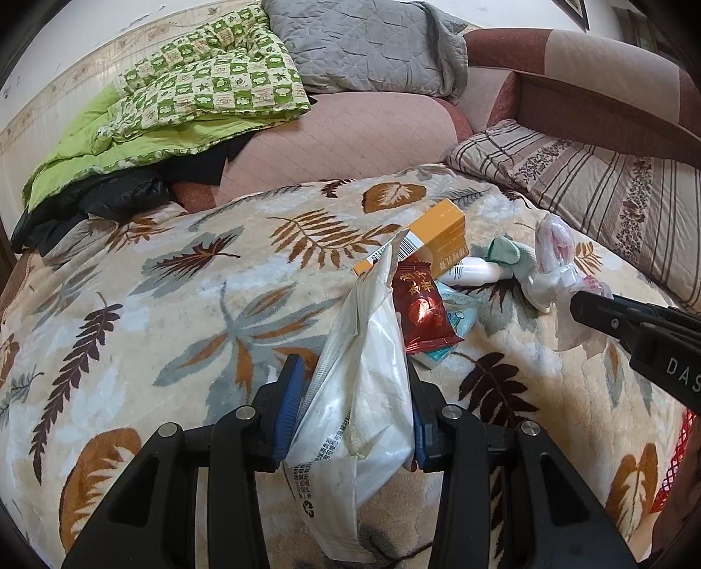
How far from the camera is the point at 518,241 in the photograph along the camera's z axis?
31.8 centimetres

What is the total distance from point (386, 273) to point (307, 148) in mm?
498

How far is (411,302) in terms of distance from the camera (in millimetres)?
180

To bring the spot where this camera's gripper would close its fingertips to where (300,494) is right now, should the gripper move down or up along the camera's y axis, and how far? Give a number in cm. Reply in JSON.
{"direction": "down", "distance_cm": 3.3}

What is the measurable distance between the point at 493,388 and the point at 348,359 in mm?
131

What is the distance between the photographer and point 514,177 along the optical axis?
18.06 inches

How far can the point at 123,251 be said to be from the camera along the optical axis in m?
0.33

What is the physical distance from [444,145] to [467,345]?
60.4cm

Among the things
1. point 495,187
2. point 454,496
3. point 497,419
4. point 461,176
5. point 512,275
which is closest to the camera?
point 454,496

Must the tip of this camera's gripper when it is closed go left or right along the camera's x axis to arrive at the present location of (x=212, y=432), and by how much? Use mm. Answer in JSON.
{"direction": "left", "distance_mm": 41}

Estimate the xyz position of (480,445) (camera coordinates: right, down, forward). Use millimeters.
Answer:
(37, 44, 61)

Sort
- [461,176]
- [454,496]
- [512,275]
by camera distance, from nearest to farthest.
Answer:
1. [454,496]
2. [512,275]
3. [461,176]

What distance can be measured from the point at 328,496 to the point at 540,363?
196 millimetres

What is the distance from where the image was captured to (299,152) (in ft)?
1.63

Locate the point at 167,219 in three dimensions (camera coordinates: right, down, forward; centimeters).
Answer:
(-35.1, -13.8, 42.0)

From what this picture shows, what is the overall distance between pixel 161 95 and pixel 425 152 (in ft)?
2.05

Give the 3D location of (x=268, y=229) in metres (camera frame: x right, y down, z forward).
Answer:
(-0.111, -0.086, 0.352)

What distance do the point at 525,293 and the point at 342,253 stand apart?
20.2cm

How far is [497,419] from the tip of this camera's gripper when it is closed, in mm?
111

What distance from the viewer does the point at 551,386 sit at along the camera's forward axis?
0.15m

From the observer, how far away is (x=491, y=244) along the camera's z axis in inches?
10.22

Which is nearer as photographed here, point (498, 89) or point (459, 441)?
point (459, 441)

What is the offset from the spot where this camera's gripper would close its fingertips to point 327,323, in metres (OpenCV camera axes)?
(-0.018, -0.008, 0.091)

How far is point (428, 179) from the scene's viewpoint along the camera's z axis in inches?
20.57

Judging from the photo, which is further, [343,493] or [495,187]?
[495,187]

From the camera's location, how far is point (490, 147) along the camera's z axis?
1.723 ft

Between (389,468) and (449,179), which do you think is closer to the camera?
(389,468)
